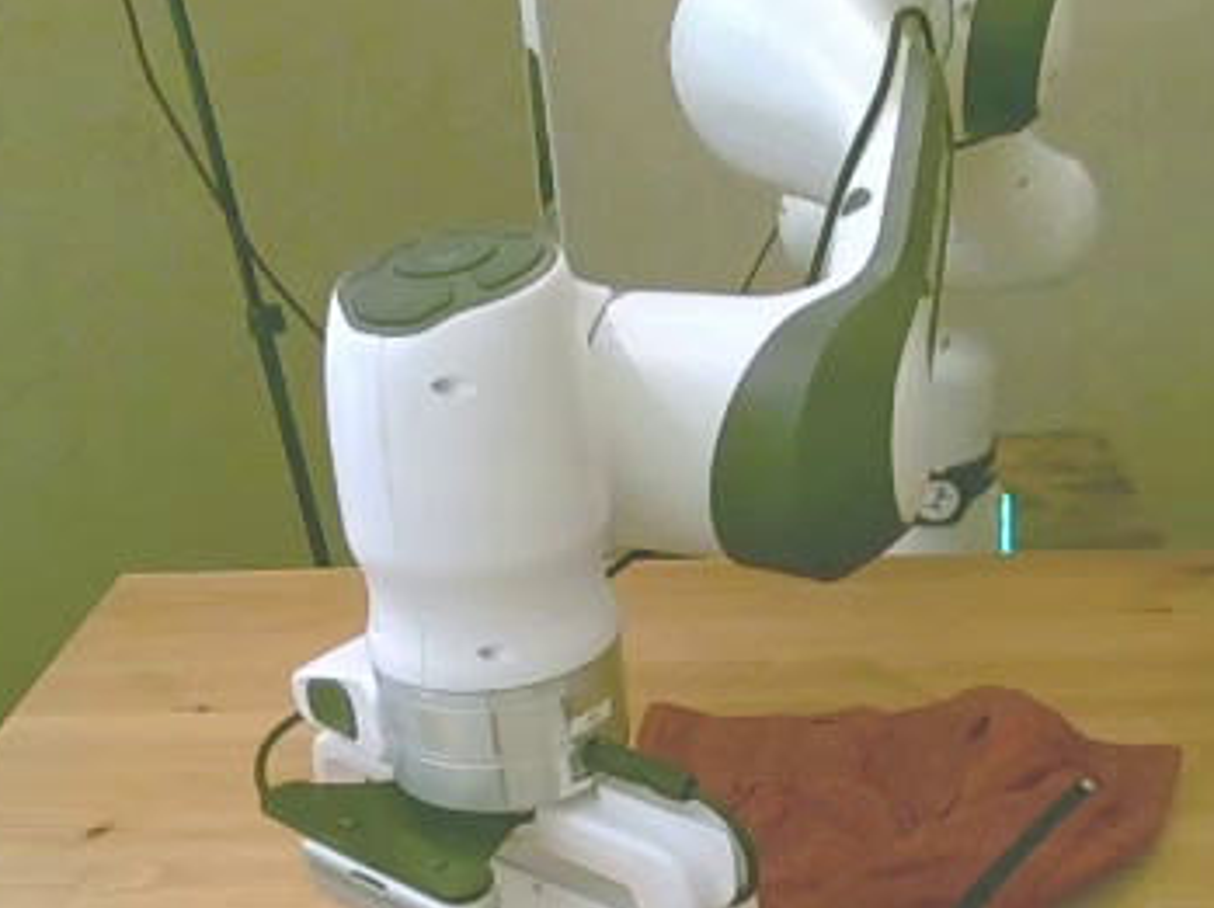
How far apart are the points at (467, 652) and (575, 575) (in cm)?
4.2
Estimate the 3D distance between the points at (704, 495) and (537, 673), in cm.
8.4
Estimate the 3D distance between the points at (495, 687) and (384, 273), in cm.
13.2
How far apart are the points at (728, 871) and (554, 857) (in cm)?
7.2
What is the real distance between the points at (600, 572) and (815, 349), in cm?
10.2
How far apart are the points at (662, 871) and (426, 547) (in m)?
0.128
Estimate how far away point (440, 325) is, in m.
0.398
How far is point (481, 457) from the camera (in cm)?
40.8
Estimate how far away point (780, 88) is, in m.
0.575
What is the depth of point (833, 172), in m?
0.581
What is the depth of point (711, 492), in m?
0.467
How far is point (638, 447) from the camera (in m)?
0.472
